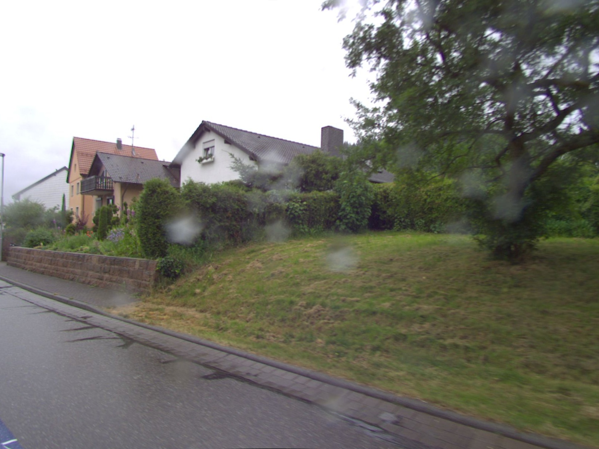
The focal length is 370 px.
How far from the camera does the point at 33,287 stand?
34.4 feet

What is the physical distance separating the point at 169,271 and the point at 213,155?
14.4m

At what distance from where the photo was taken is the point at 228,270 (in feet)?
28.9

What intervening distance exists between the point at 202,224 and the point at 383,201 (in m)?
8.22

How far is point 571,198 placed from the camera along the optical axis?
600 centimetres

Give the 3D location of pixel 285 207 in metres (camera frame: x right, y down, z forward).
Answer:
(-0.45, -0.54, 12.07)

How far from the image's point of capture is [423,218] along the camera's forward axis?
1452 cm

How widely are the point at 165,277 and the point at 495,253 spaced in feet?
23.0

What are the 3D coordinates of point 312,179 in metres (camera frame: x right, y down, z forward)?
(0.49, -1.71, 14.54)

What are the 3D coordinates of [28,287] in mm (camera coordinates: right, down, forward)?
(-8030, 1836, 10578)

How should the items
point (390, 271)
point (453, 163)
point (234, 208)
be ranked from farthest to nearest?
point (234, 208) → point (453, 163) → point (390, 271)

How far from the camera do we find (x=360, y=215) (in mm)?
13906

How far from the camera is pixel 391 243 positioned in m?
9.70

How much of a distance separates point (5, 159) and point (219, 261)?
69.1 feet

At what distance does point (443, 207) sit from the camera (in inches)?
545

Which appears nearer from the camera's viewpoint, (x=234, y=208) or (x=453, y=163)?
(x=453, y=163)

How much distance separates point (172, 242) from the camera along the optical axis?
9344 millimetres

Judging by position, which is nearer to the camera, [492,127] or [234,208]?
[492,127]

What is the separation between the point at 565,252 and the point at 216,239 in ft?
25.3

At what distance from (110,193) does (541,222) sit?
31436 millimetres

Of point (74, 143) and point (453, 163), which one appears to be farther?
point (74, 143)

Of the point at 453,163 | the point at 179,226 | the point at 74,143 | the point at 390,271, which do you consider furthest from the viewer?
the point at 74,143

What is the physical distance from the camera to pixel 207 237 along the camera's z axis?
1013 centimetres
